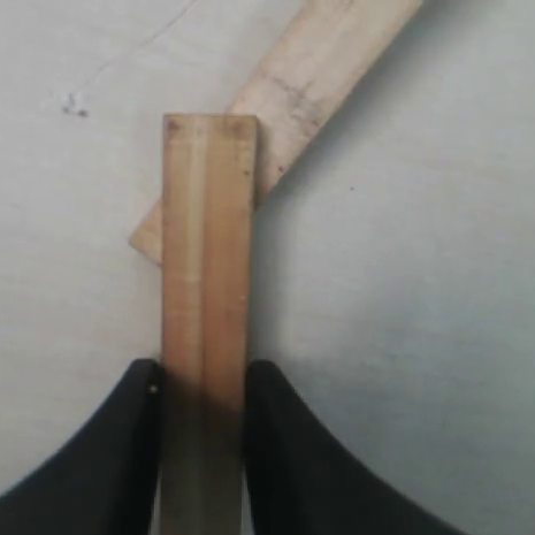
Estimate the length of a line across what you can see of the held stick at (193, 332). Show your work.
True size ≈ 1.6 cm
Opposite edges: (163, 331), (246, 335)
Size in the image = √((246 - 163)² + (335 - 331)²) = 83 px
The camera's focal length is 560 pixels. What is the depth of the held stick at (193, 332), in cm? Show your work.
Depth = focal length × true size / size in the image = 560 × 1.6 / 83 = 10.8 cm
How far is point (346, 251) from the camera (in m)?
0.130
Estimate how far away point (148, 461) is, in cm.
7.8
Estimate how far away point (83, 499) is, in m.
0.067
